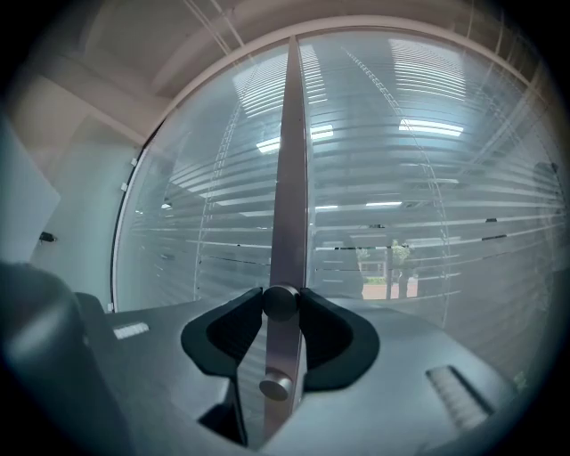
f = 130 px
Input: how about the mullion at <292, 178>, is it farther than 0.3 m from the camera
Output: No.
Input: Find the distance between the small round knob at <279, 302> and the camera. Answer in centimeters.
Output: Approximately 10.0 cm.
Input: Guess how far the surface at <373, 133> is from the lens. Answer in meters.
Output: Approximately 0.135 m.
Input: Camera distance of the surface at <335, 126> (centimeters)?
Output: Approximately 15.6 cm.
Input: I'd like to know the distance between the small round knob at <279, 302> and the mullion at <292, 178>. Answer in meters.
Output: Approximately 0.113 m.
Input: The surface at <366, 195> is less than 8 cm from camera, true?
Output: No.
